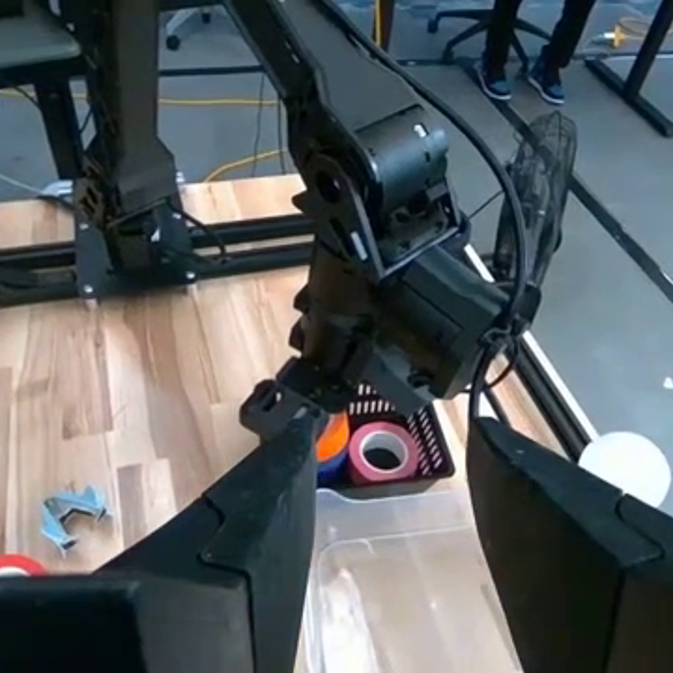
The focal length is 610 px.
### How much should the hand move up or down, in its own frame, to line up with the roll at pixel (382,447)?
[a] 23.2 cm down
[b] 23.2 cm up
a

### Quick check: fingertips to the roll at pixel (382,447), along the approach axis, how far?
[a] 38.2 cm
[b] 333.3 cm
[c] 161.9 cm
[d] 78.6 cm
a

